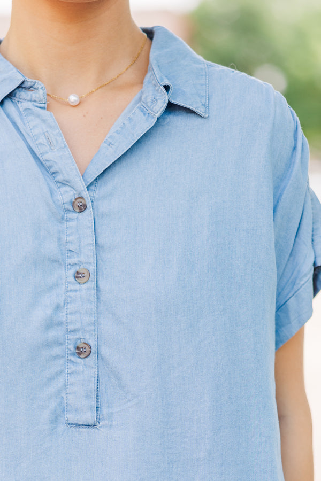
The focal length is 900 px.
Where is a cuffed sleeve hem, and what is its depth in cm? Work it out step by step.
Position in the image: (293, 313)
Edge pixels: (275, 350), (320, 272)
Size in pixels = sqrt((320 - 275)^2 + (350 - 272)^2) = 90 px
Real size: about 6.8 cm
Distance from the camera = focal length * real size / size in pixels = 900 * 6.8 / 90 = 68.0 cm
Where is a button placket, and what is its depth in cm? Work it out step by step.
Position in the image: (82, 314)
Edge pixels: (82, 425), (85, 187)
Size in pixels = sqrt((85 - 82)^2 + (425 - 187)^2) = 238 px
Real size: about 16.3 cm
Distance from the camera = focal length * real size / size in pixels = 900 * 16.3 / 238 = 61.6 cm
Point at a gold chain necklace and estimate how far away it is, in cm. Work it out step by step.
Position in the image: (77, 99)
Edge pixels: (64, 101), (146, 39)
Size in pixels = sqrt((146 - 64)^2 + (101 - 39)^2) = 103 px
Real size: about 7.8 cm
Distance from the camera = focal length * real size / size in pixels = 900 * 7.8 / 103 = 68.2 cm
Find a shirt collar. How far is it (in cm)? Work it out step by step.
Position in the image: (178, 70)
Edge pixels: (153, 27), (207, 116)
Size in pixels = sqrt((207 - 153)^2 + (116 - 27)^2) = 104 px
Real size: about 7.9 cm
Distance from the camera = focal length * real size / size in pixels = 900 * 7.9 / 104 = 68.4 cm
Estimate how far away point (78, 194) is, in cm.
62.6
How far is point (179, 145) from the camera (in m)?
0.647
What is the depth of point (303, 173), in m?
0.683
